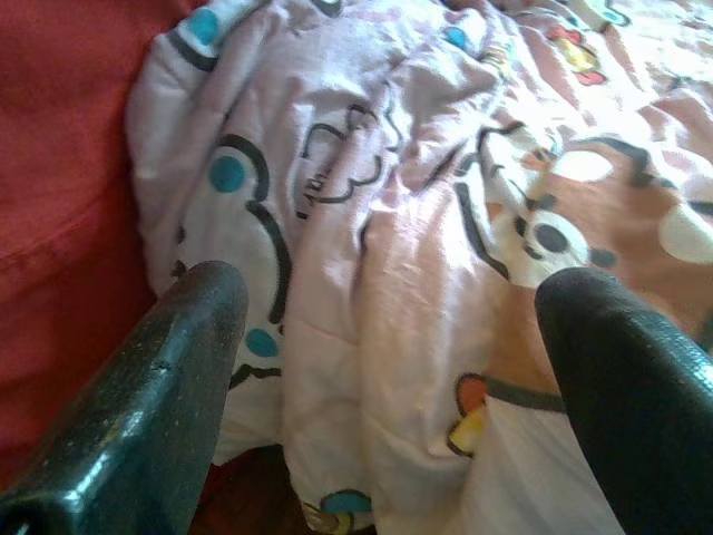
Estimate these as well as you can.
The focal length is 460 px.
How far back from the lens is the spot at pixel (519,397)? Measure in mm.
Estimated at 245 mm.

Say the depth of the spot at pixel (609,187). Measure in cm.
I'd say 29.1 cm.

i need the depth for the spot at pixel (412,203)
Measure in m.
About 0.317 m.

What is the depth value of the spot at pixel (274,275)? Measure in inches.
The spot at pixel (274,275) sits about 12.6 in away.

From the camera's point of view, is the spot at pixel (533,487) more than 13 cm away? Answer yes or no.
yes

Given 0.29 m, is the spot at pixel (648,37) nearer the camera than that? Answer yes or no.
no

